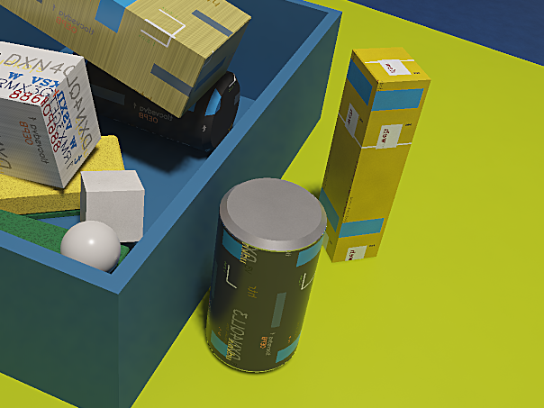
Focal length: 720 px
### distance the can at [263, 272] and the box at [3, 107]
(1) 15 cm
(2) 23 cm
(2)

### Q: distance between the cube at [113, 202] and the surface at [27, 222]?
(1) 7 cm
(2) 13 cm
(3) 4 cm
(1)

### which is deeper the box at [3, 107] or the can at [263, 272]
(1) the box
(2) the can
(1)

